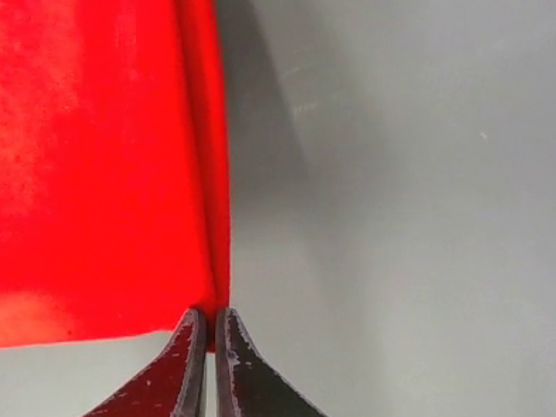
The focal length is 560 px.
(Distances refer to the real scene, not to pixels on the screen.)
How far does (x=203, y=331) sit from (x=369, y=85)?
0.104m

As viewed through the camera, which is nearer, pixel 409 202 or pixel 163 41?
pixel 163 41

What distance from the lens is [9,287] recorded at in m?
0.196

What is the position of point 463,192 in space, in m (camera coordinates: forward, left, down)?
(0.187, -0.060, -0.005)

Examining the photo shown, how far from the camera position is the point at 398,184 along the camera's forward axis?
19.2cm

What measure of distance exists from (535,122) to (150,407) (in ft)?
0.485

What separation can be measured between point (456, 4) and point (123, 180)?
0.115 meters

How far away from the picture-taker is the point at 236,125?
201mm

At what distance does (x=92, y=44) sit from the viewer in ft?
0.555

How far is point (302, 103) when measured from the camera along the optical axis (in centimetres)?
19.3

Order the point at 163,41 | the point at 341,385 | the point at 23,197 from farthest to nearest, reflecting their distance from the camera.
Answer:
the point at 341,385, the point at 23,197, the point at 163,41

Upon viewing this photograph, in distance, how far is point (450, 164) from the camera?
0.186 m

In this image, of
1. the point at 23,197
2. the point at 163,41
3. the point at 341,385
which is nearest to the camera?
the point at 163,41

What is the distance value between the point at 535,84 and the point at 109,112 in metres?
0.129

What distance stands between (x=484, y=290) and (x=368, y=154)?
6.1 centimetres

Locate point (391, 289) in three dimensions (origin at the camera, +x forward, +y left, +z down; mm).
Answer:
(203, -40, 29)

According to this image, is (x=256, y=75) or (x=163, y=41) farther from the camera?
(x=256, y=75)

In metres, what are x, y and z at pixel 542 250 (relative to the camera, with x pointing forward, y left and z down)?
(0.186, -0.085, 0.014)

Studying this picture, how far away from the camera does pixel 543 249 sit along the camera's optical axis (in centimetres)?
18.6

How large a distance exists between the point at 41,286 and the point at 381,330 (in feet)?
0.414

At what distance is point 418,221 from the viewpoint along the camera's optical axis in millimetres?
193

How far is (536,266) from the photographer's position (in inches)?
7.38

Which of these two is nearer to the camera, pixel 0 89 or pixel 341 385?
pixel 0 89
